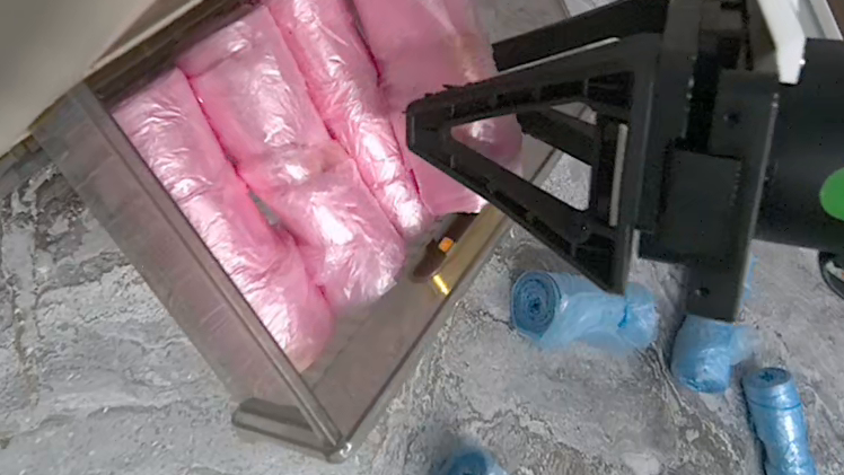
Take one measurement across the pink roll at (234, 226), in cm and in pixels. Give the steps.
Physical size: about 10.4 cm
Edge pixels: (143, 87), (319, 355)
Apparent size = sqrt((319 - 143)^2 + (355 - 87)^2) = 321 px
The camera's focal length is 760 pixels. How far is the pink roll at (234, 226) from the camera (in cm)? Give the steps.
Distance from the camera = focal length * physical size / apparent size = 760 * 10.4 / 321 = 24.6 cm
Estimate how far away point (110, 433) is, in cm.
31.2
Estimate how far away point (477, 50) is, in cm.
30.2
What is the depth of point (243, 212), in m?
0.260
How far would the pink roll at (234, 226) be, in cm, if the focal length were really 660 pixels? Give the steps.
Distance from the camera = focal length * physical size / apparent size = 660 * 10.4 / 321 = 21.4 cm
